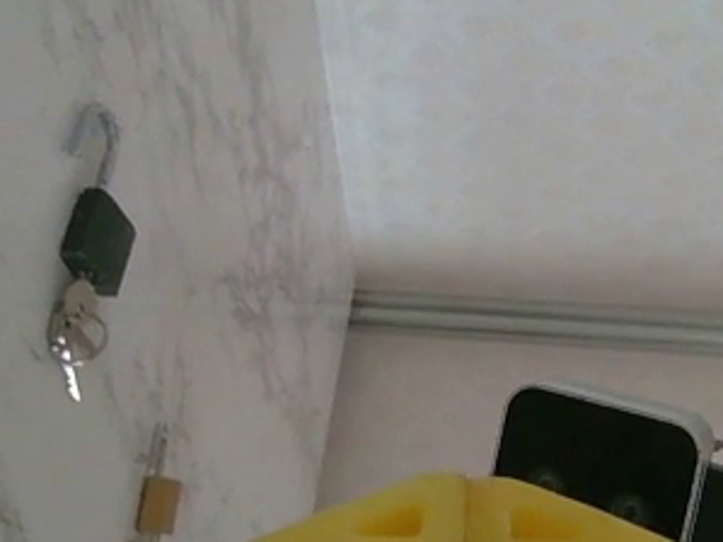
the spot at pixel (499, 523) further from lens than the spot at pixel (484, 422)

no

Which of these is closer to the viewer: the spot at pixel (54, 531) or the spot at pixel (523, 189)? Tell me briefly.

Closer: the spot at pixel (54, 531)

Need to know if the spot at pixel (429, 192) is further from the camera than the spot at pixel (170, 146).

yes

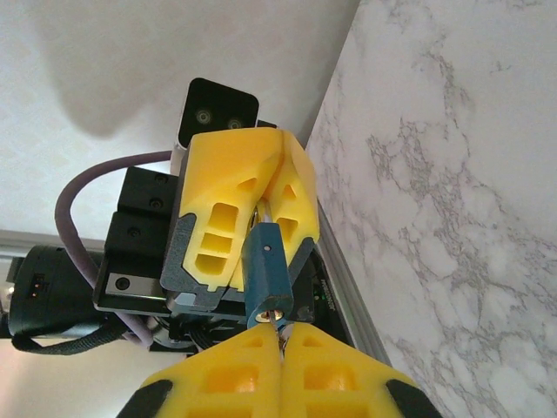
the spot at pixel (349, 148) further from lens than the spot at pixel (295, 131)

no

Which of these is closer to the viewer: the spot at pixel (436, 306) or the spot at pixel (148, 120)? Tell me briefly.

Closer: the spot at pixel (436, 306)

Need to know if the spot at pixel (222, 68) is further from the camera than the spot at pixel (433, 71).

yes

